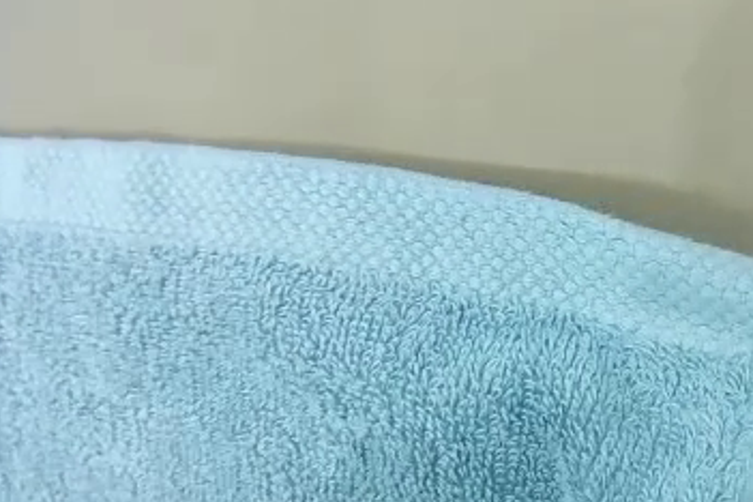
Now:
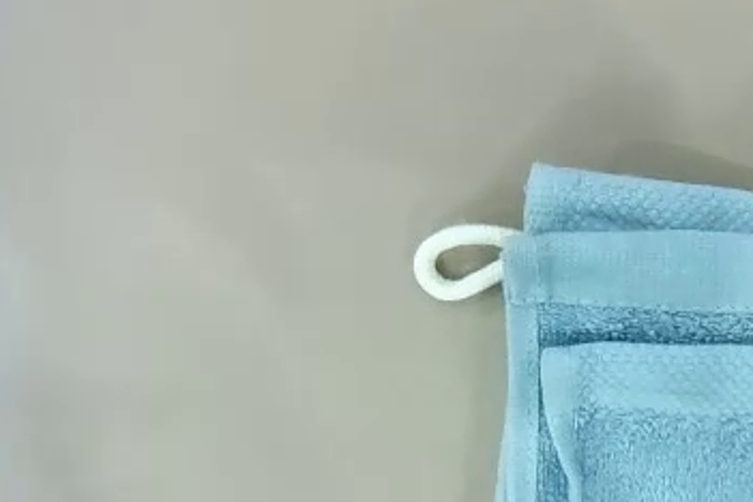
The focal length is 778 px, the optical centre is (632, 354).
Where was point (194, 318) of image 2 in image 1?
out of view
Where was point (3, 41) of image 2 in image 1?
out of view
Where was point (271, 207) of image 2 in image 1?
out of view
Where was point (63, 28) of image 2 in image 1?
out of view
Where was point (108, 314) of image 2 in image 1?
out of view
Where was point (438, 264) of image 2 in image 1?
out of view
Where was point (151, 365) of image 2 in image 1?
out of view
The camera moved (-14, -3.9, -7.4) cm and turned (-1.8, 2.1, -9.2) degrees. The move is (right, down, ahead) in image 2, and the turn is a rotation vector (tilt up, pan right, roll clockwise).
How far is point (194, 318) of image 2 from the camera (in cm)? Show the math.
In image 1: out of view, so can't triangulate
Depth by eye ≈ 20.1 cm
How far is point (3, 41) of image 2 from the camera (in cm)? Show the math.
In image 1: out of view, so can't triangulate
Depth by eye ≈ 17.2 cm
